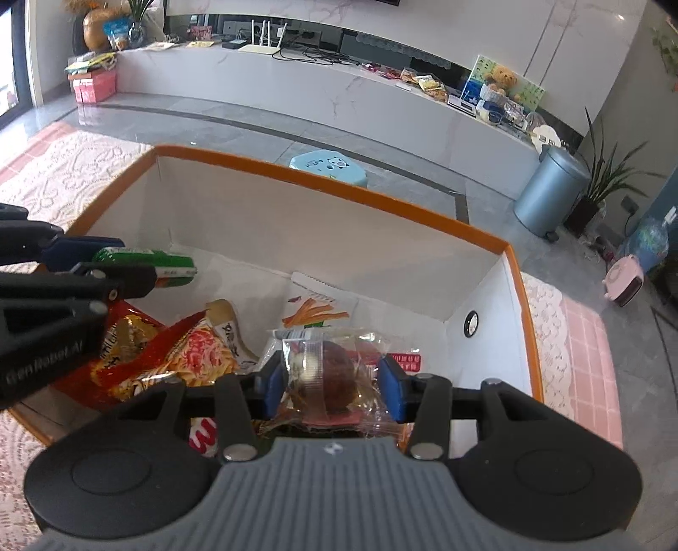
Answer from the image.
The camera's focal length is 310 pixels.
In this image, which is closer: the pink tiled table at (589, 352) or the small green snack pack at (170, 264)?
small green snack pack
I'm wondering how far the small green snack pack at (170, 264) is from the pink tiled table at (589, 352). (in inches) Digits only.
19.5
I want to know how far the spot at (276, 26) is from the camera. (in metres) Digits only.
1.236
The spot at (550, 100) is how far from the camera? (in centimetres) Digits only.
117.0
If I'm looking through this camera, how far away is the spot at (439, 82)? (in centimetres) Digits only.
130.5
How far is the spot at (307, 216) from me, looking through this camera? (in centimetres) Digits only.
23.7
